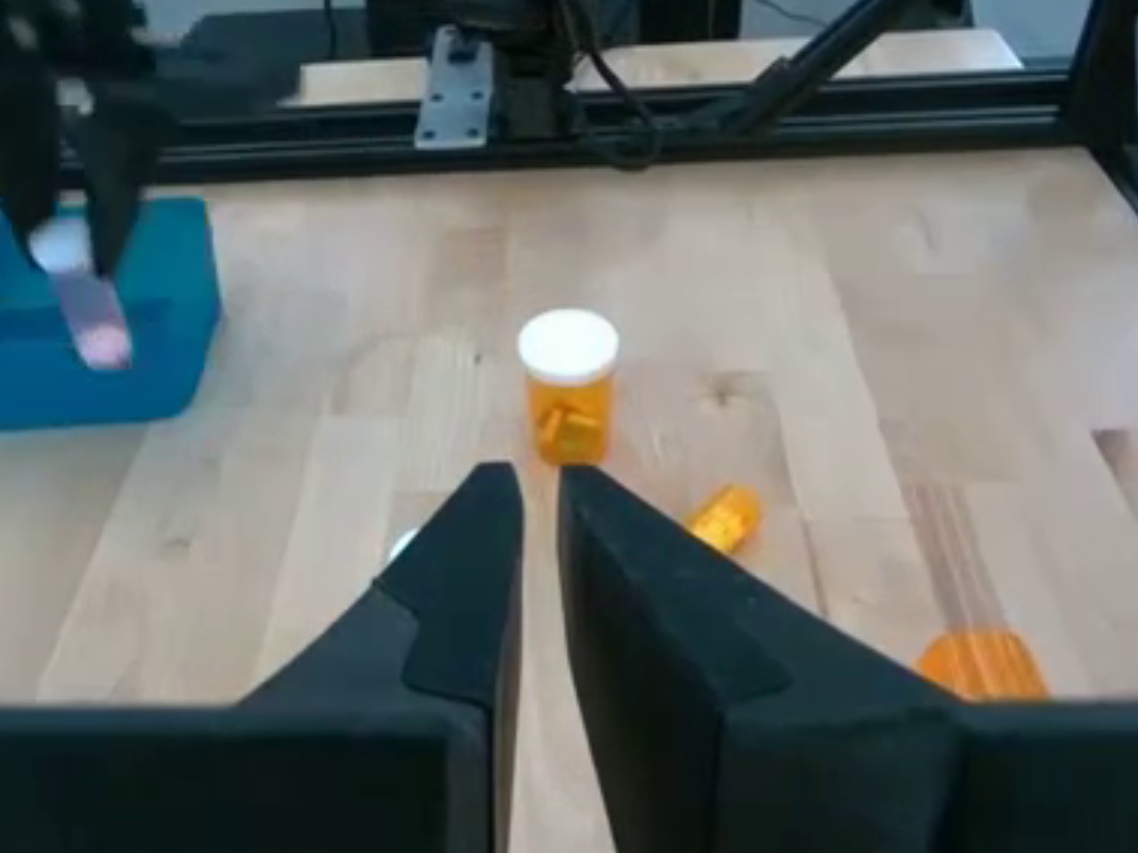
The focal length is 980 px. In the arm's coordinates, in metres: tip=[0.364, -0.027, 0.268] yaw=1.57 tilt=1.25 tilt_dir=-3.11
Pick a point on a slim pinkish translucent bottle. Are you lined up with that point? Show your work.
Slim pinkish translucent bottle: pixel (61, 241)
Going straight down, the gripper lands: below the picture
Offset right in the picture ≈ -0.177 m
Offset up in the picture ≈ 0.254 m
Picture right, in the arm's axes = (cos(yaw), sin(yaw)) = (cos(1.57), sin(1.57)) = (0.001, 1.000)
Picture up, in the arm's axes = (-sin(yaw), cos(yaw)) = (-1.000, 0.001)
Move = offset right · picture right + offset up · picture up = -0.177 · (0.001, 1.000) + 0.254 · (-1.000, 0.001) = (-0.254, -0.177) m
New position = tip + move = (0.364, -0.027) + (-0.254, -0.177) = (0.110, -0.204) m
Distance to move = √((-0.254)² + (-0.177)²) = 0.310 m
Lined up (within 0.02 m)? 0.310 ≥ 0.02, so no
